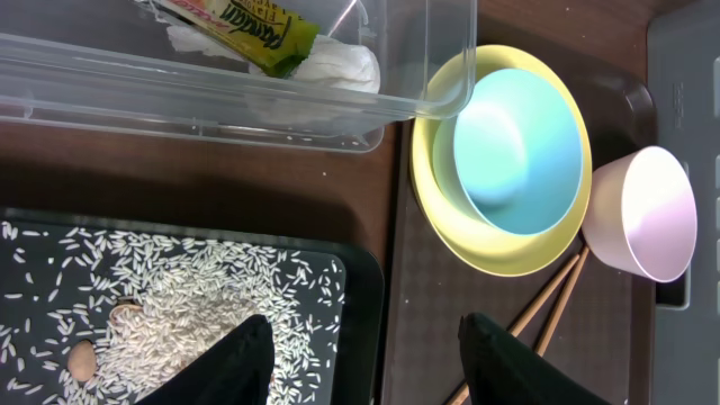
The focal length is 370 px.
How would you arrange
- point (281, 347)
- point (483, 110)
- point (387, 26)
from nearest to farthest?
point (281, 347), point (387, 26), point (483, 110)

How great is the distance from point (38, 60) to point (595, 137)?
420 mm

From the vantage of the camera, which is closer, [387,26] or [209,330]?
[209,330]

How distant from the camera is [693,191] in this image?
1.184ft

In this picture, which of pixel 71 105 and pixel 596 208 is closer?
pixel 71 105

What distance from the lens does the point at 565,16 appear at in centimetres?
35.3

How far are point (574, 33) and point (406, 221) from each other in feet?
0.872

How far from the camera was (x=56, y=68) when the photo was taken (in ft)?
0.478

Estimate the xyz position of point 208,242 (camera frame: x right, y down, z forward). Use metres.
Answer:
(-0.094, 0.024, 0.221)

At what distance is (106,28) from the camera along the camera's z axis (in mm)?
204

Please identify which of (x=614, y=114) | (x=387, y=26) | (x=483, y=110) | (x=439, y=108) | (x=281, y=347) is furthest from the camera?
(x=614, y=114)

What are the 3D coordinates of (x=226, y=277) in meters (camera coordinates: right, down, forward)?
(-0.084, 0.046, 0.224)

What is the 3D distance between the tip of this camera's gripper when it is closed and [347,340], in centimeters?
16.8

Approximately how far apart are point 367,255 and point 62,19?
0.702 feet

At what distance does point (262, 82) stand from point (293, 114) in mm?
62

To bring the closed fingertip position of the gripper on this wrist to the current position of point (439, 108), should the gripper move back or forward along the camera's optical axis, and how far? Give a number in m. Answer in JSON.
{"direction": "forward", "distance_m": 0.072}

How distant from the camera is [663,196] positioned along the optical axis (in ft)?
1.146

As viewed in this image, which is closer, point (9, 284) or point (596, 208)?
point (9, 284)

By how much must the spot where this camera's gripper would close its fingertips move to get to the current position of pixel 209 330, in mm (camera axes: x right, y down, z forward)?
(-88, 40, 116)

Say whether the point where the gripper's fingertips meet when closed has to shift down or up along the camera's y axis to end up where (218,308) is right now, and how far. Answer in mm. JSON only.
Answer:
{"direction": "down", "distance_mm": 30}

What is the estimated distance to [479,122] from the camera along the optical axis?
0.299 metres

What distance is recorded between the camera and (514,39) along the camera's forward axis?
1.061 feet

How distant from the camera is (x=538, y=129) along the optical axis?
0.989 ft

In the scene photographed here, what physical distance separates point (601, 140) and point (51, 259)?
0.450m

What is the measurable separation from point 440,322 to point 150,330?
197 millimetres

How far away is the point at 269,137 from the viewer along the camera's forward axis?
237 millimetres

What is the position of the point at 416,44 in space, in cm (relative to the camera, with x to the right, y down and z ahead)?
(3.2, -9.5, 21.9)
